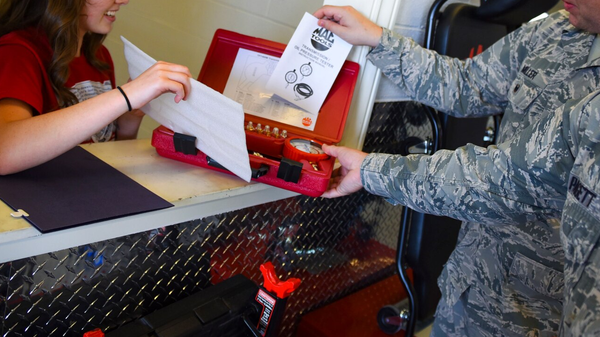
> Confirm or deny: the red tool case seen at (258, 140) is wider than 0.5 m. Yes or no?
No.
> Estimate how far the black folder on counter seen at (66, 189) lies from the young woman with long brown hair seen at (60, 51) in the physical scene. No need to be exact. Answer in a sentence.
It's about 0.4 m.
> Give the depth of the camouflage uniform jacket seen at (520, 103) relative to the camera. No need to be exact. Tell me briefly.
Looks like 1.6 m.
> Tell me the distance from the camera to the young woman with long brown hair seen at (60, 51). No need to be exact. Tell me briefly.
1.7 m.
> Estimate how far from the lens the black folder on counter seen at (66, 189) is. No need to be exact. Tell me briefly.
Close to 1.3 m.
